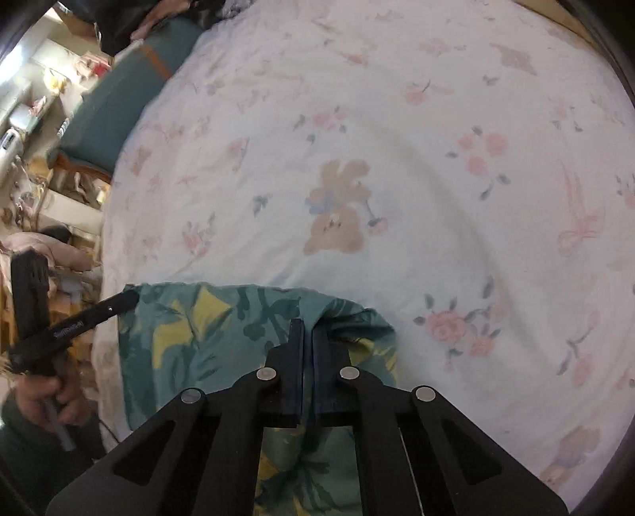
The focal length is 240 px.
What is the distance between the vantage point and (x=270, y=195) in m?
0.192

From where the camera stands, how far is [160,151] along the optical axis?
13.27 inches

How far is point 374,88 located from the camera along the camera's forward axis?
0.173m

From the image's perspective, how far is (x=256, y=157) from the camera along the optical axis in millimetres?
211

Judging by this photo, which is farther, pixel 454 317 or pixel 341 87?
pixel 341 87

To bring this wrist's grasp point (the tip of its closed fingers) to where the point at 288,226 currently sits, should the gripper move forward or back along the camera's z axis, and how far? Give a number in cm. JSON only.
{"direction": "forward", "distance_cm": 4.8}

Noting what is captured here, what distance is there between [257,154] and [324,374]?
0.202m

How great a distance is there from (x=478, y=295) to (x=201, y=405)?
0.450 ft

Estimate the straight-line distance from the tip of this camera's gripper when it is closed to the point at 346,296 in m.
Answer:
0.032

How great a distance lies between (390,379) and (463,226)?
9.6cm

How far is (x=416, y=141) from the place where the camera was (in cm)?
14.6

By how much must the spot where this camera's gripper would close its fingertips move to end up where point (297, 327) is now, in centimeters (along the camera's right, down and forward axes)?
(-0.7, -0.7, -1.9)

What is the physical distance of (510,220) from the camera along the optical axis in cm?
10.6

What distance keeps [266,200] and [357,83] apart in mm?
145

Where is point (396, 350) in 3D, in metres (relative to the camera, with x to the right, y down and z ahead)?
(0.048, 0.048, 0.124)

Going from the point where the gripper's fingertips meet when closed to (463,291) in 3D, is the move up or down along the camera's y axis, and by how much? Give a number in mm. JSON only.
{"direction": "up", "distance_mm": 21}

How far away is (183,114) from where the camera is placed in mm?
340

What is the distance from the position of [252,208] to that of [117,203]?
1.251ft

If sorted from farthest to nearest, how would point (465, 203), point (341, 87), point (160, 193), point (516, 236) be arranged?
point (160, 193) → point (341, 87) → point (465, 203) → point (516, 236)

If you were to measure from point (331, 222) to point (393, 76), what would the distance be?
16.0cm

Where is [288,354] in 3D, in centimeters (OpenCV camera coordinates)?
(-0.8, 3.5, 9.1)

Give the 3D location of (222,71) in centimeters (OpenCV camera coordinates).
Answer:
(-16.8, -37.1, 33.8)

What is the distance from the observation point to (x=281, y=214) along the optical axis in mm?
182

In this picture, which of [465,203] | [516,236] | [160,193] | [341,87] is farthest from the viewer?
[160,193]

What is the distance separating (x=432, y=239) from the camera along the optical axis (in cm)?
13.0

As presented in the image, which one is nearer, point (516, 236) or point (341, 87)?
point (516, 236)

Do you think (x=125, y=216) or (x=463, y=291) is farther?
(x=125, y=216)
